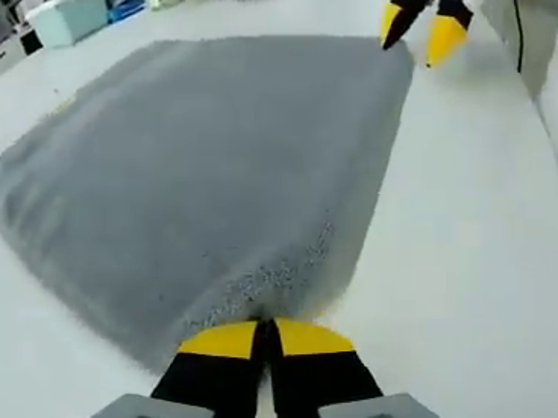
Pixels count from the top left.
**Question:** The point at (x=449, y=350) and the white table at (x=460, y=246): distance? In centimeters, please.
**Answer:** 5.4 centimetres

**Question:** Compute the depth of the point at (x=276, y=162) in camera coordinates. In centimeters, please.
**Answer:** 19.1 centimetres

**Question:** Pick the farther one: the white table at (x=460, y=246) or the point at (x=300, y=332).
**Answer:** the white table at (x=460, y=246)

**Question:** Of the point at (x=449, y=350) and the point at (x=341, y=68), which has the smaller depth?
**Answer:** the point at (x=449, y=350)

